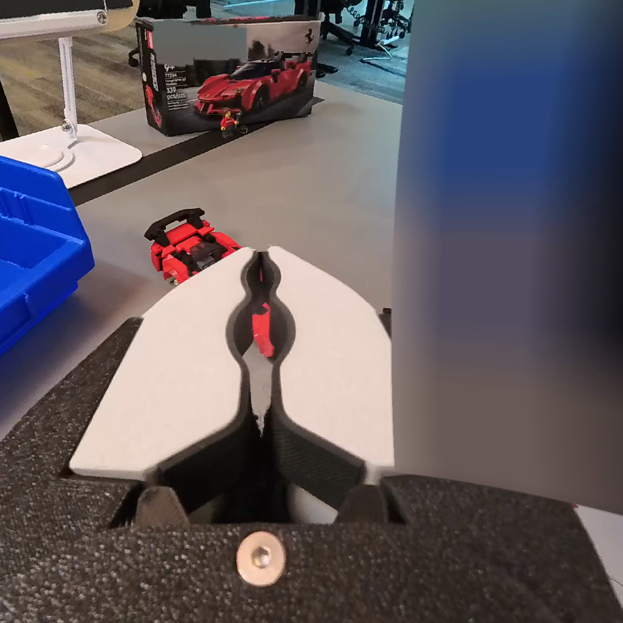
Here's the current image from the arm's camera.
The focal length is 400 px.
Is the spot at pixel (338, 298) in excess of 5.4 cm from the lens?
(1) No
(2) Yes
2
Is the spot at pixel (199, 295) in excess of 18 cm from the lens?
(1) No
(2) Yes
1
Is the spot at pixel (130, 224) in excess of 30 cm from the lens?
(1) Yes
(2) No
1
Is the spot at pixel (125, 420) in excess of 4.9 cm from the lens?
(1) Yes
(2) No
1
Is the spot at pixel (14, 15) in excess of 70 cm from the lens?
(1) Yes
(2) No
2
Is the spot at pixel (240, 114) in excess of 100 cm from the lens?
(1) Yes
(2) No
2
